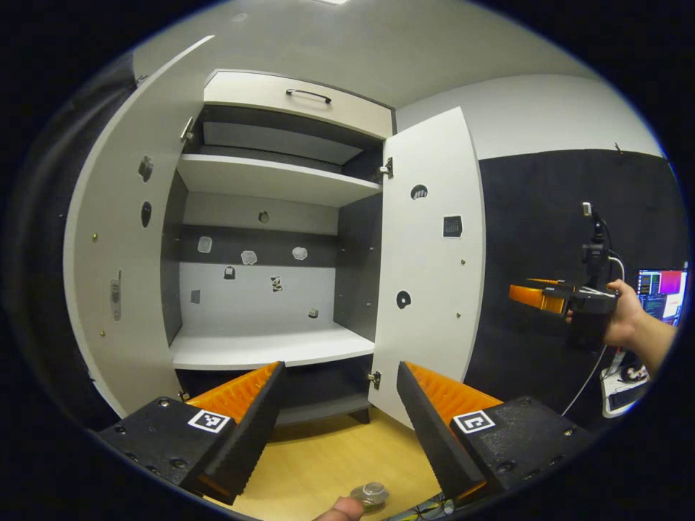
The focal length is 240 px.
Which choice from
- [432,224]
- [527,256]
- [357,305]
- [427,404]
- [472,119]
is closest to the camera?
[427,404]

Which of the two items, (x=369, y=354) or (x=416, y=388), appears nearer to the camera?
(x=416, y=388)

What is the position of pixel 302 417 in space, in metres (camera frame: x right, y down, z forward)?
(-0.103, 0.417, 0.416)

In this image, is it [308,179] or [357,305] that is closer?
[308,179]

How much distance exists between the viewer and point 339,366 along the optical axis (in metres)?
0.668

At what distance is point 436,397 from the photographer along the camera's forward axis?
0.093 metres

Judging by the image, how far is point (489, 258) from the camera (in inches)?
34.18

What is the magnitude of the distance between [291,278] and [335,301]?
6.55 inches

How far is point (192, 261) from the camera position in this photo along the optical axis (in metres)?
0.544

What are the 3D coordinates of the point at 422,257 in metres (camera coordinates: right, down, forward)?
(0.136, -0.007, 0.406)

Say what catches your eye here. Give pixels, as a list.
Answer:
- wooden table (323,456)
- lit screen (662,293)

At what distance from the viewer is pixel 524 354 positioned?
2.736 feet

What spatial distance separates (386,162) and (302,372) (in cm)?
72.9

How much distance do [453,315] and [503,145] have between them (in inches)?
72.09

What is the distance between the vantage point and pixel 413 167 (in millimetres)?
436

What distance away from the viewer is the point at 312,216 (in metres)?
0.717

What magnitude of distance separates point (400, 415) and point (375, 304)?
30.8 cm

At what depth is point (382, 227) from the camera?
1.746 feet
